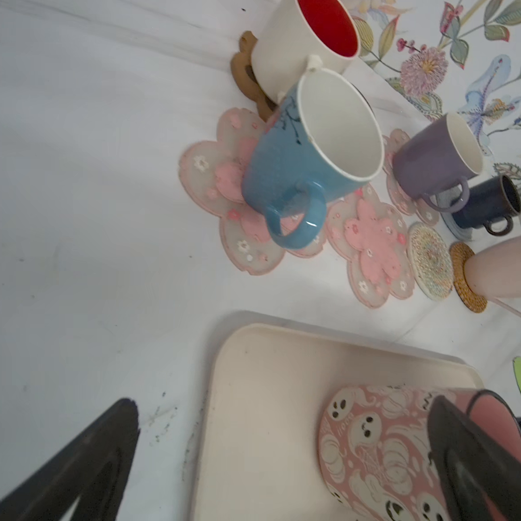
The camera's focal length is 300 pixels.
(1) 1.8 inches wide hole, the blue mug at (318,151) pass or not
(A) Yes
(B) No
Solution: (B) No
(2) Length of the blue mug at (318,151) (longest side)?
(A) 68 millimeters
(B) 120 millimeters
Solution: (B) 120 millimeters
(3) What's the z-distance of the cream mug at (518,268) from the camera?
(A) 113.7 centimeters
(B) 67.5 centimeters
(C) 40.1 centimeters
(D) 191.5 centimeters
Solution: (C) 40.1 centimeters
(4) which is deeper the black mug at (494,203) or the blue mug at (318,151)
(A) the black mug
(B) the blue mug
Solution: (A) the black mug
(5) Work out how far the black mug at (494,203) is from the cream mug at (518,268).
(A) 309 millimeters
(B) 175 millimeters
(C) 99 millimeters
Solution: (C) 99 millimeters
